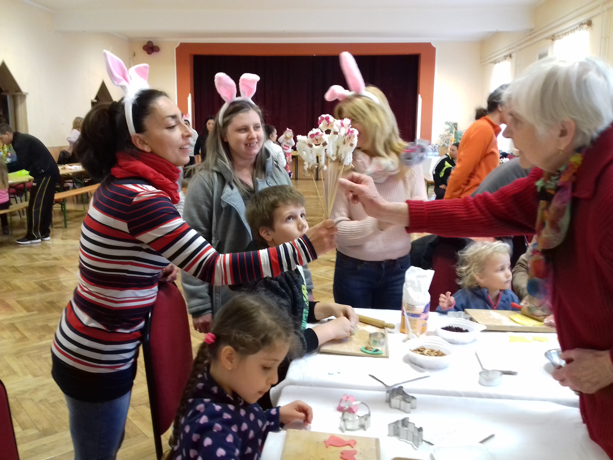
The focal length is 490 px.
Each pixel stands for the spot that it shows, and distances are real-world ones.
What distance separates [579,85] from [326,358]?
3.25 ft

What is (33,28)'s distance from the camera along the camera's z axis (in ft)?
28.2

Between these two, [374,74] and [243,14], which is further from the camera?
[374,74]

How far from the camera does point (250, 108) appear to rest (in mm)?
2023

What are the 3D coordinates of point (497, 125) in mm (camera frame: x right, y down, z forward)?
(1345, -736, 3424)

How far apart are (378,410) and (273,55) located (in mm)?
11147

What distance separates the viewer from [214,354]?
1.16 metres

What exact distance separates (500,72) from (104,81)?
345 inches

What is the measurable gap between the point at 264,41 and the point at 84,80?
4.02 m

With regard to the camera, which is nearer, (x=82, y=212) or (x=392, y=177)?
(x=392, y=177)

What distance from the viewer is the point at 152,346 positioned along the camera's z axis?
4.35 ft

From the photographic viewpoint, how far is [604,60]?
3.50 feet

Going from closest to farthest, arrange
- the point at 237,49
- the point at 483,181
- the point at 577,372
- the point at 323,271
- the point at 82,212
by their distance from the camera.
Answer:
1. the point at 577,372
2. the point at 483,181
3. the point at 323,271
4. the point at 82,212
5. the point at 237,49

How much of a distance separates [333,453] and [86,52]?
36.7 ft

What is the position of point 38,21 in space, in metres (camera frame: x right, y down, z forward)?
(-4.83, -3.76, 8.74)

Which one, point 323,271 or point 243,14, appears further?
point 243,14

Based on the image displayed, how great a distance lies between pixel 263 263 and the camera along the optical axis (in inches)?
50.9

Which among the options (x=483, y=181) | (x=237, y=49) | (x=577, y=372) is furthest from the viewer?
(x=237, y=49)

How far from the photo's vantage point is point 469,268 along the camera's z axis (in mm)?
2223

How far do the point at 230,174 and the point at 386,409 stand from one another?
110 cm

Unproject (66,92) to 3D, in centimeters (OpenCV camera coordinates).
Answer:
(-475, -272, 962)

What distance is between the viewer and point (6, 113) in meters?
8.37

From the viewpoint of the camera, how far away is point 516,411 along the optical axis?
1250mm
